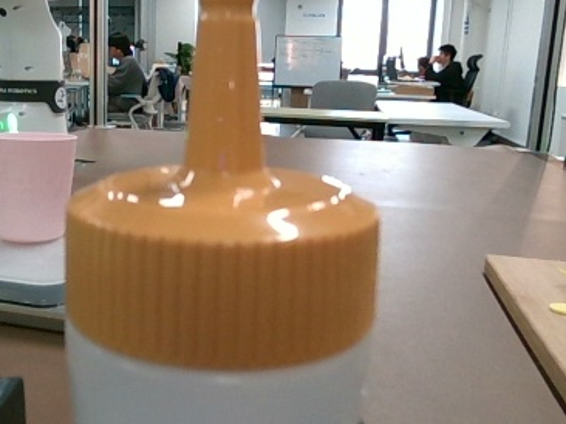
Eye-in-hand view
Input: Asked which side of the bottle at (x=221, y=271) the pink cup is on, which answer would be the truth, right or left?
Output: Left
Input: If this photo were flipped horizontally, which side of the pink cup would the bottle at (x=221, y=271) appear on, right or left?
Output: Left
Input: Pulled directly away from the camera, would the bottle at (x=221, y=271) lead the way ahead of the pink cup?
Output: No
